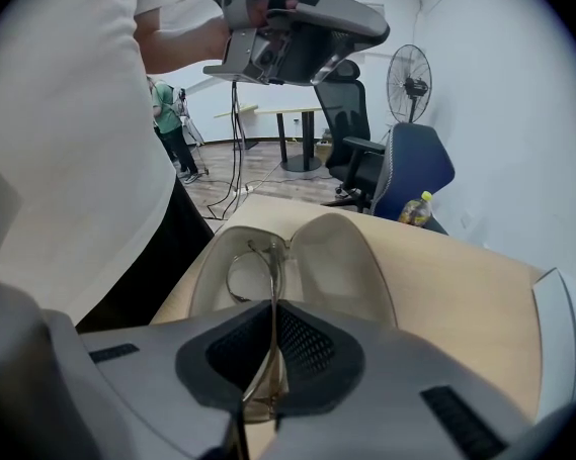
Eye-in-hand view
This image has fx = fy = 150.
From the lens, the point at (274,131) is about 96.8 inches away.
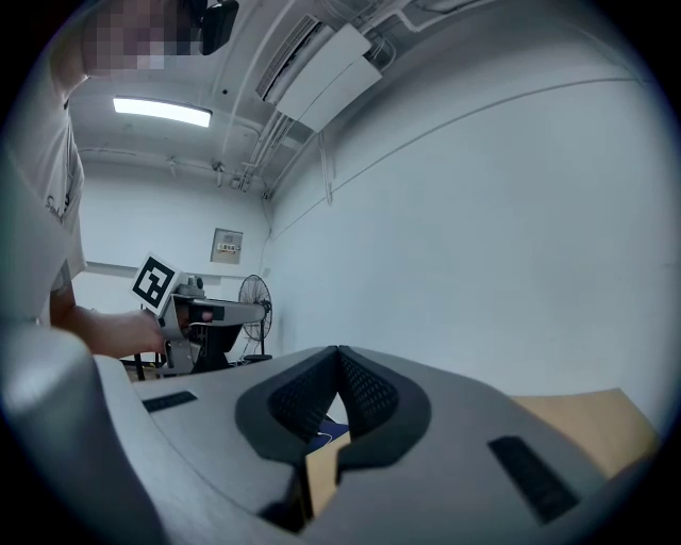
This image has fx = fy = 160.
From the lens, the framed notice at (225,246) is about 87.2 inches away.
